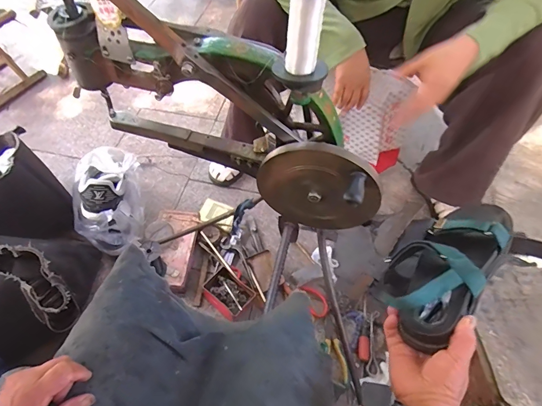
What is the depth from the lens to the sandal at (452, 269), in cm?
46.0
